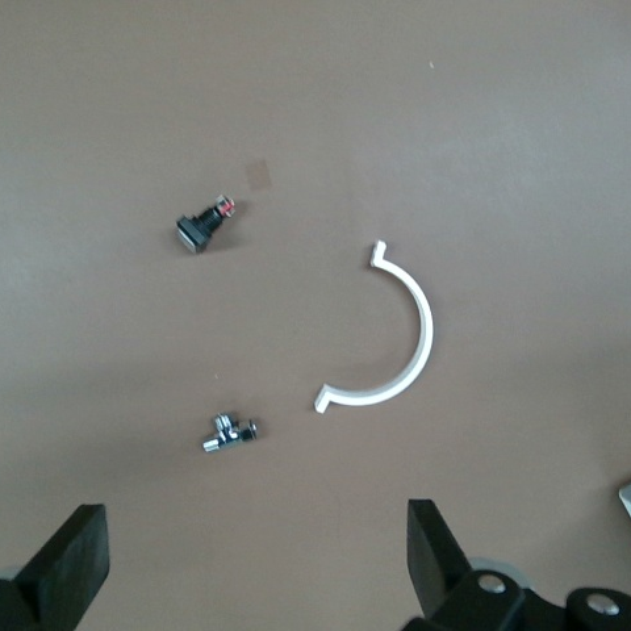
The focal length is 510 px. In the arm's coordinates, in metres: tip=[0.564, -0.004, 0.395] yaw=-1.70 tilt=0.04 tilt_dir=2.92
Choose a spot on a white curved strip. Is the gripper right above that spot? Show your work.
White curved strip: at (330, 395)
Where the gripper would land: (284, 332)
Offset right in the picture ≈ 0.049 m
Offset up in the picture ≈ -0.067 m
Picture right, in the arm's axes = (cos(yaw), sin(yaw)) = (cos(-1.70), sin(-1.70)) = (-0.129, -0.992)
Picture up, in the arm's axes = (-sin(yaw), cos(yaw)) = (0.992, -0.129)
Move = offset right × picture right + offset up × picture up = 0.049 × (-0.129, -0.992) + (-0.067) × (0.992, -0.129) = (-0.073, -0.040) m
Goal = tip + move = (0.564, -0.004) + (-0.073, -0.040) = (0.491, -0.044) m
Distance to move = √((-0.073)² + (-0.040)²) = 0.083 m
Lined up (within 0.02 m)? 0.083 ≥ 0.02, so no
